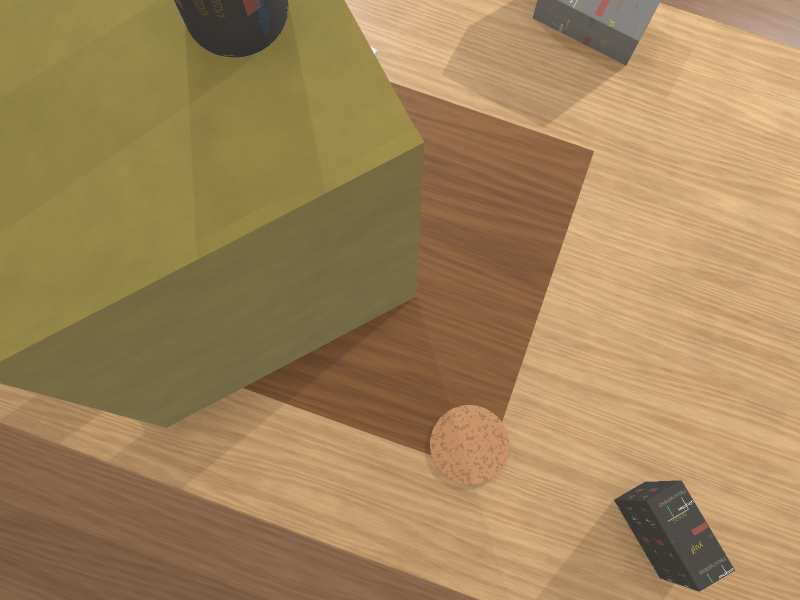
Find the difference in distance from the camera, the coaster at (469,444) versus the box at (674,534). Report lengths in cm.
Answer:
19
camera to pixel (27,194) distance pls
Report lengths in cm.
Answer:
74
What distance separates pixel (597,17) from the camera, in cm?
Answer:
130
